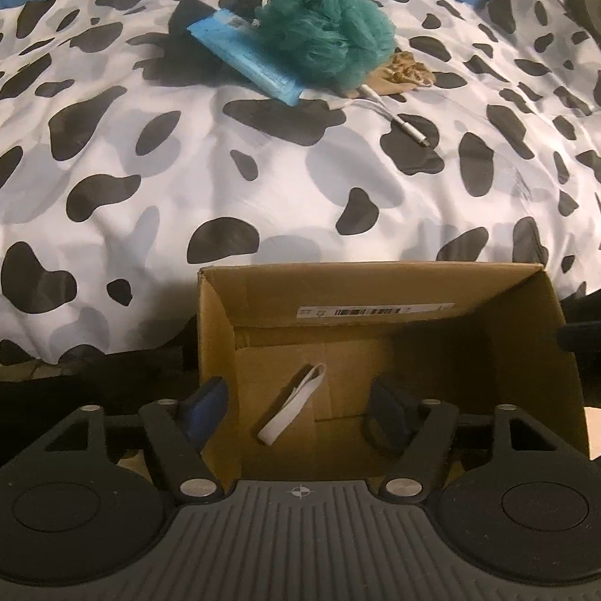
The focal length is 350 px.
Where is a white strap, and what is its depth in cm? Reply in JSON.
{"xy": [294, 405], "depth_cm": 31.8}
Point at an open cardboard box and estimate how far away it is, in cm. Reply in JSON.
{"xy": [368, 273], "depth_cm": 20.7}
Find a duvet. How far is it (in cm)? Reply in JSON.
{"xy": [115, 190], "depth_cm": 21.9}
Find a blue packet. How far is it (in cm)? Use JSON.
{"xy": [246, 58], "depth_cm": 25.3}
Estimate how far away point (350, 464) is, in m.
0.310
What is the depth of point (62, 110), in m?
0.234
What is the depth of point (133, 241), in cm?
22.0
